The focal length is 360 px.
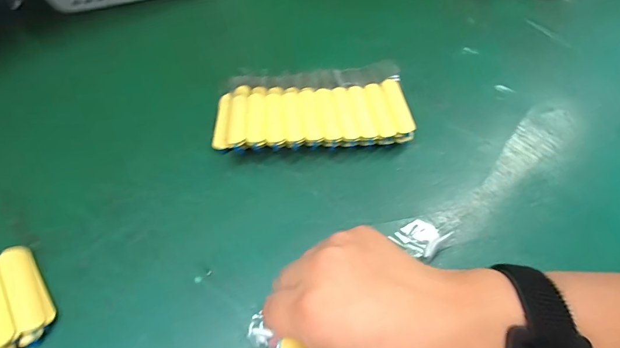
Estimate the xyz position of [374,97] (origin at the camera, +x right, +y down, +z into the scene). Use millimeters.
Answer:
(58, -68, 322)

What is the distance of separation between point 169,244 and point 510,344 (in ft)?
0.717

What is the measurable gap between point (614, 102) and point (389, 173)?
24.1cm

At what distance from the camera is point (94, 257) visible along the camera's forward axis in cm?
25.8

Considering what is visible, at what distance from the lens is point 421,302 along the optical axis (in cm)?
16.2

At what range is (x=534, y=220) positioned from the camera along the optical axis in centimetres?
28.2

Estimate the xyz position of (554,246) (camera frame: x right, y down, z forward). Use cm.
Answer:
(18.1, 5.4, 26.7)

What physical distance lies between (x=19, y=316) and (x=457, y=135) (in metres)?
0.350

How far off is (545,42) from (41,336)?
0.523m

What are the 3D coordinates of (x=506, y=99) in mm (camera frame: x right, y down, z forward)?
(191, -72, 350)

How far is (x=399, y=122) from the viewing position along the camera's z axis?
0.993 ft

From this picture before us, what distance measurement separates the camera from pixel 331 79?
1.125ft

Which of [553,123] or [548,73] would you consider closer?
[553,123]

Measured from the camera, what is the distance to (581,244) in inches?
10.75

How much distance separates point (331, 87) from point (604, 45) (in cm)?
32.1

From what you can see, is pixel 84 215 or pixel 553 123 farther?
pixel 553 123

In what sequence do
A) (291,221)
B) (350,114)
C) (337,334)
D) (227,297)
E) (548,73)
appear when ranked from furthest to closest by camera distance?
(548,73) > (350,114) > (291,221) > (227,297) > (337,334)

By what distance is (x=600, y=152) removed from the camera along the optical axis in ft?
1.028

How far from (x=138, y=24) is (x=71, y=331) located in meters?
0.346

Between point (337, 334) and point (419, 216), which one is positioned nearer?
point (337, 334)

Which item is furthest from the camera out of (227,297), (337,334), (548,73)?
(548,73)

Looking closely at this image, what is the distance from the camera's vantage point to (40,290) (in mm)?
242

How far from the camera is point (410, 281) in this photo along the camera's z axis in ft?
0.563
